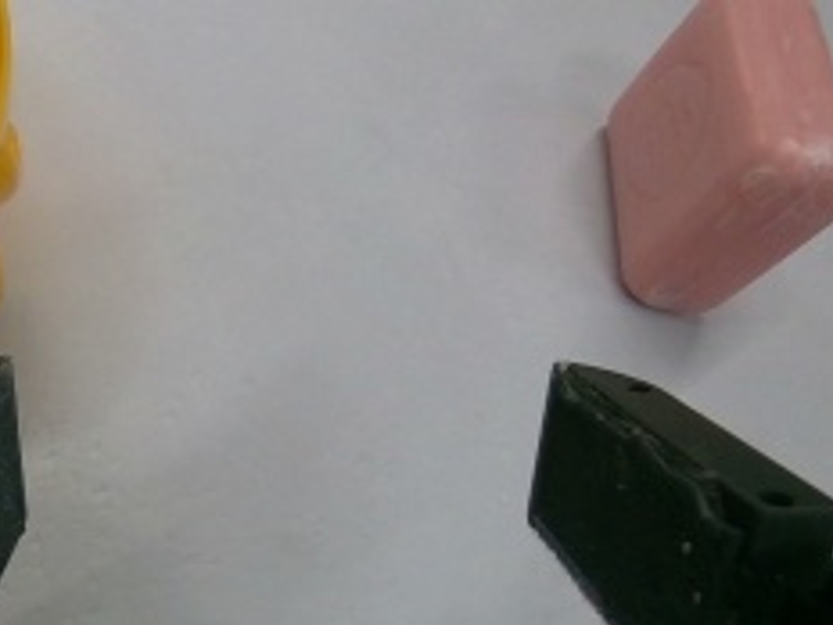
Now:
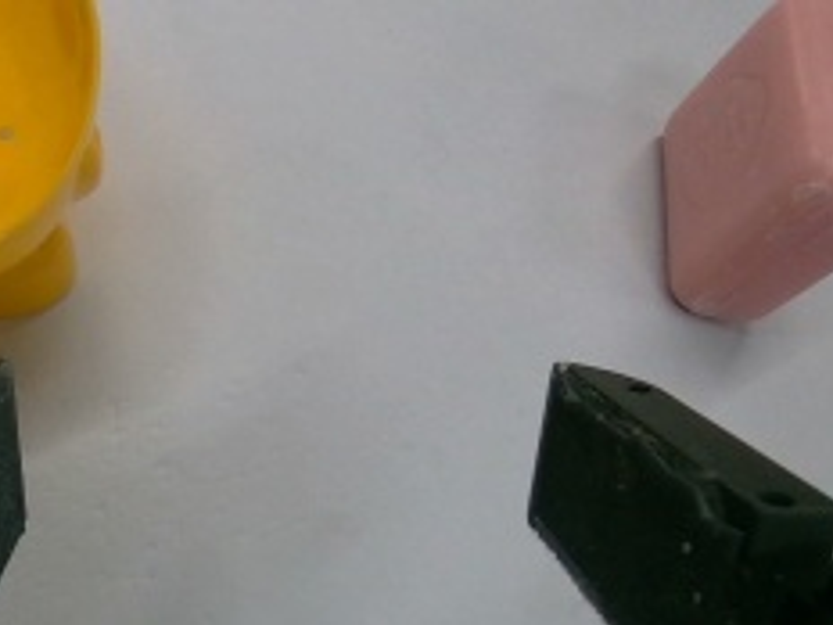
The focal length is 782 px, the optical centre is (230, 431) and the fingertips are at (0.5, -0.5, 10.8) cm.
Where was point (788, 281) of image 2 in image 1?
[740, 269]
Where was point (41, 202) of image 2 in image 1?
out of view
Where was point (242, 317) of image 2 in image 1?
[183, 328]
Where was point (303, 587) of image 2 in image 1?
[265, 611]
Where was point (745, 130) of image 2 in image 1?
[690, 117]
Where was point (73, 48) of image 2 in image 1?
out of view
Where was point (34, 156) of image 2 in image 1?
out of view
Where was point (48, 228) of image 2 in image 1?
out of view
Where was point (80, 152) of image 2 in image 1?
out of view
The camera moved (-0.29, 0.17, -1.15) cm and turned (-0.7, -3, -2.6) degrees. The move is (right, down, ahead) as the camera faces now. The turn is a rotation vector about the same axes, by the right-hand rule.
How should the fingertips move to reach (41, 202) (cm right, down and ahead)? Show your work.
Same point in image 1: out of view, so can't triangulate
Estimated depth ≈ 13.4 cm
Right of the camera = (x - centre x) · depth / focal length = (41 - 230) · 13.4 / 782 = -3.2 cm
Down from the camera = (y - centre y) · depth / focal length = (202 - 431) · 13.4 / 782 = -3.9 cm
Offset = (right, down, depth) - fingertips = (-3.2, -3.9, 13.4) - (0.5, -0.5, 10.8) = (-3.7, -3.4, 2.6) cm
Between the fingers? no
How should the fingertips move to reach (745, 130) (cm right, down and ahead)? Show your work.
Same point in image 1: (690, 117)
Lens distortion: small
Without the rotation = (690, 117) rotated by (0.7, 3, 2.6) degrees = (764, 118)
Disparity in x = 764 - 745 = 19 px
Pixels from centre = 764 - 230 = 534 px
Depth = (focal length · move right - pixels from centre · move ahead) / disparity = (782 · (-0.29) - 534 · (-1.15)) / 19 = (-226.78 - (-614.1)) / 19 = 387.32 / 19 = 20.4 cm
Right of the camera ≈ 13.6 cm
Down from the camera ≈ -8.0 cm
Offset = (right, down, depth) - fingertips = (13.6, -8.0, 20.4) - (0.5, -0.5, 10.8) = (13.1, -7.5, 9.6) cm
Between the fingers? no
